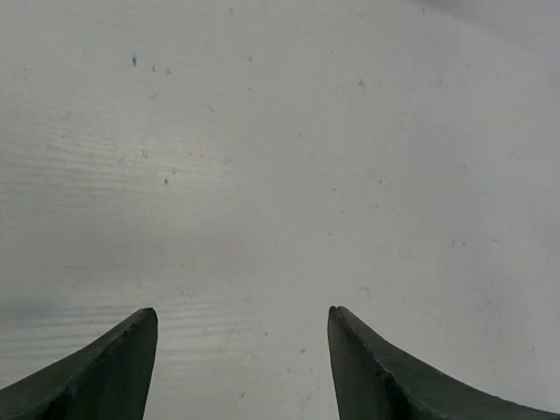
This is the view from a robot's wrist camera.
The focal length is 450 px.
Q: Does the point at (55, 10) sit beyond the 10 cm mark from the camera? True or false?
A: True
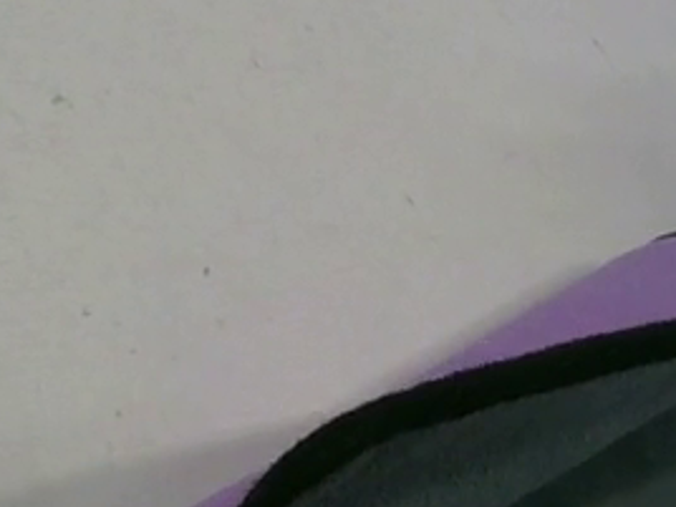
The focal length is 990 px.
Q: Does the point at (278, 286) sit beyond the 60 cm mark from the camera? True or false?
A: False
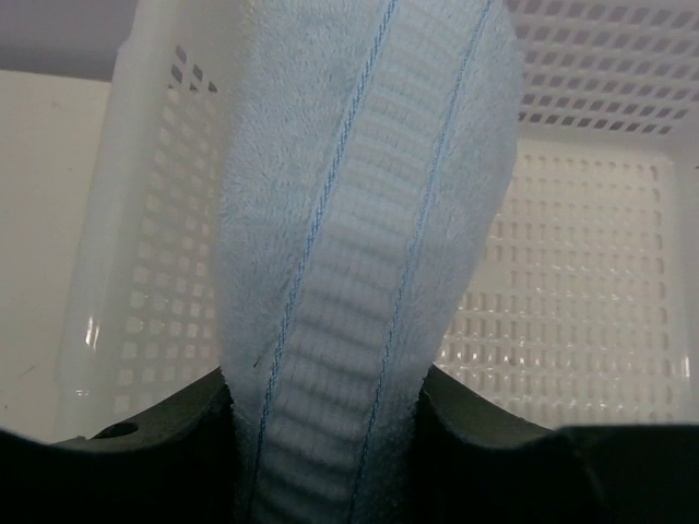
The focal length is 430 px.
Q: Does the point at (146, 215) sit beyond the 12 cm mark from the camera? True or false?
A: True
